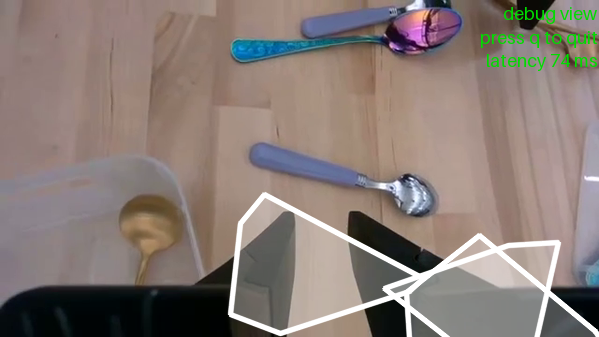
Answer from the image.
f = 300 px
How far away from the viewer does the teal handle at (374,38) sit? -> Looks like 275 mm.
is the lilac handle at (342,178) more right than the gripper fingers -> yes
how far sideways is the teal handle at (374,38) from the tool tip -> Close to 60 mm to the right.
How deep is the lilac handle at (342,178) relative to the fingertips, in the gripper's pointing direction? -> I'd say 127 mm.
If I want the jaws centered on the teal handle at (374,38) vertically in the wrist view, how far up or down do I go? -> 71 mm up relative to the gripper axis.
